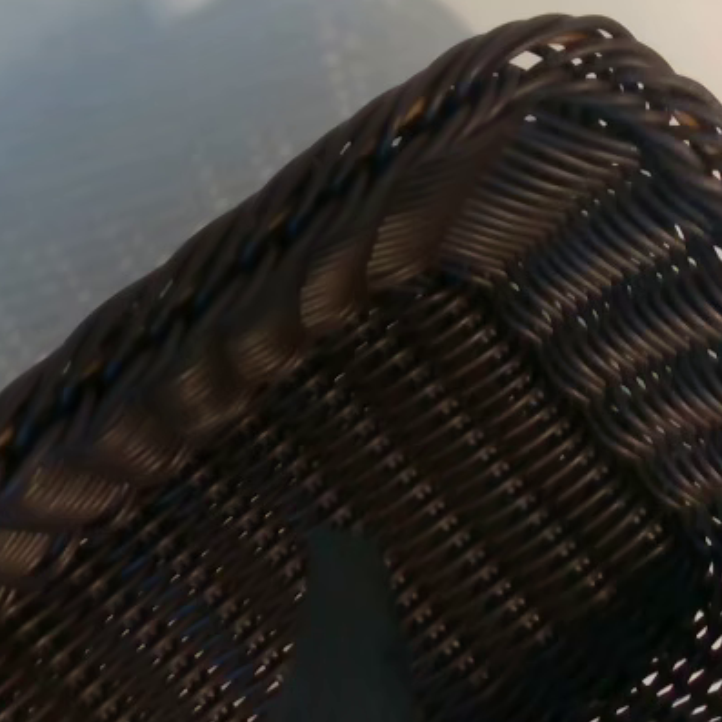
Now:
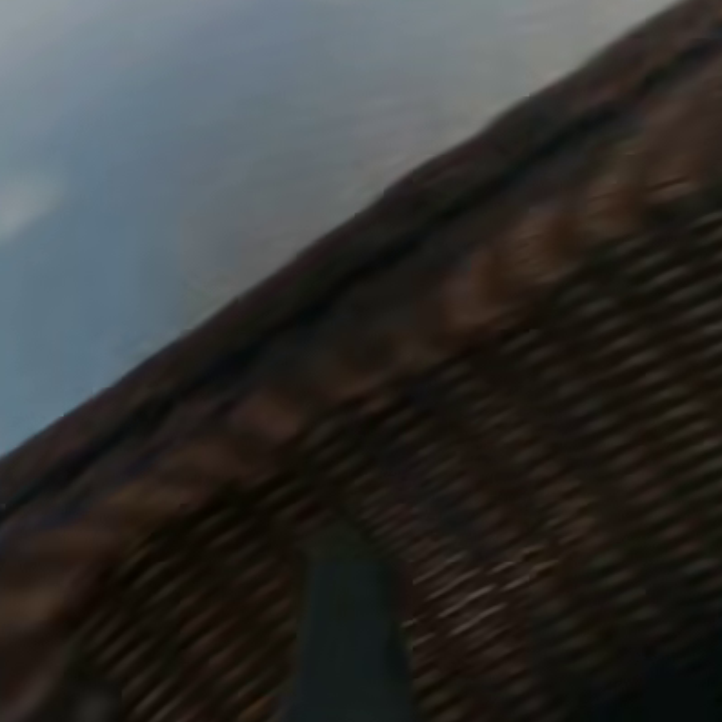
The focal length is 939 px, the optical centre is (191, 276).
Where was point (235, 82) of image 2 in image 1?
[63, 138]
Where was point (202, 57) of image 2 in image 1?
[29, 114]
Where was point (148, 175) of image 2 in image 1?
out of view
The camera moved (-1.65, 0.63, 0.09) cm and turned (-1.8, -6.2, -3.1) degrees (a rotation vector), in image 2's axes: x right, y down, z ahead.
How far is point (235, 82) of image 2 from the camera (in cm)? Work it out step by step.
Same point in image 1: (63, 138)
Lens distortion: small
With the camera's turn undone = (63, 138) rotated by (1.8, 6.2, 3.1) degrees = (173, 105)
Disparity in x = 173 - 235 = -62 px
Pixels from centre = 173 - 191 = -18 px
Depth = (focal length × move right - pixels from centre × move ahead) / disparity = (939 × (-1.65) - (-18) × 0.09) / (-62) = (-1549.35 - (-1.62)) / (-62) = -1547.73 / (-62) = 25.0 cm
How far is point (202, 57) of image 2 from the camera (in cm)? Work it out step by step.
Same point in image 1: (29, 114)
Lens distortion: small
With the camera's turn undone = (29, 114) rotated by (1.8, 6.2, 3.1) degrees = (141, 80)
Disparity in x = 141 - 202 = -61 px
Pixels from centre = 141 - 191 = -50 px
Depth = (focal length × move right - pixels from centre × move ahead) / disparity = (939 × (-1.65) - (-50) × 0.09) / (-61) = (-1549.35 - (-4.5)) / (-61) = -1544.85 / (-61) = 25.3 cm
